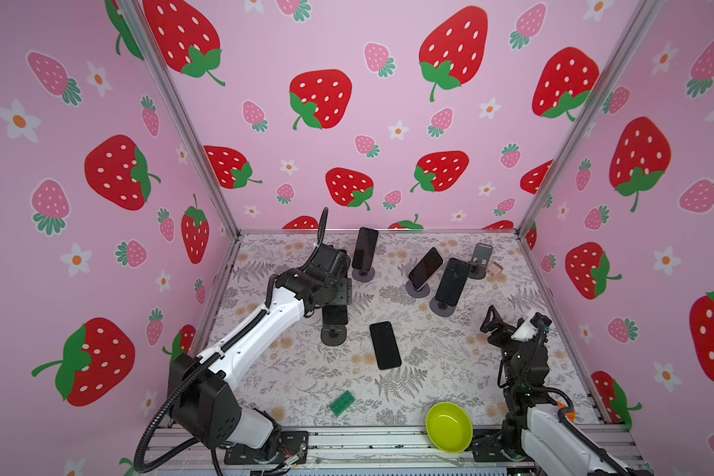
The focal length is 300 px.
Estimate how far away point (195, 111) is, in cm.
91.0
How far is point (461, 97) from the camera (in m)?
0.880
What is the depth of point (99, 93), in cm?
63.5
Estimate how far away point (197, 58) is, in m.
0.792
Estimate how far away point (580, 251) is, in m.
0.934
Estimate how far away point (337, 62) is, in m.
0.807
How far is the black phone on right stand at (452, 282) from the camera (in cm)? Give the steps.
Endpoints: (445, 305), (460, 259)
Actual span: about 15.2 cm
Apparent span = sqrt((460 - 445)^2 + (305 - 259)^2) = 48 px
Distance = focal length * actual span / apparent span = 300 * 15.2 / 48 = 95.0 cm
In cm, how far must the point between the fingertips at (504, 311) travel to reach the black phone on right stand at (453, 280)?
17.1
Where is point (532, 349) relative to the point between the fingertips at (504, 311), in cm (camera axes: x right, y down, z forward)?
-2.8, 5.0, -18.5
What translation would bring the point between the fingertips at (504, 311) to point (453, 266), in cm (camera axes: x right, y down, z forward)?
-11.5, -12.3, 9.5
